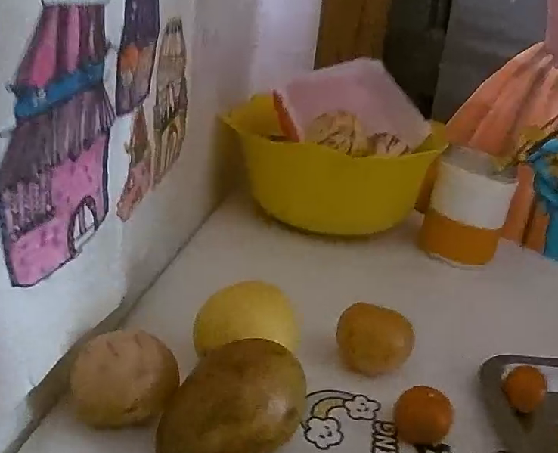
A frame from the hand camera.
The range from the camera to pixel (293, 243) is 50.2 cm.
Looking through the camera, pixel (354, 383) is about 31.7 cm away.
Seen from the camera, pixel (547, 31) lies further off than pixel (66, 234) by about 53.6 cm.
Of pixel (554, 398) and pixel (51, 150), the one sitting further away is pixel (554, 398).
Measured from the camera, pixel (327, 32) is 61.2 cm away.
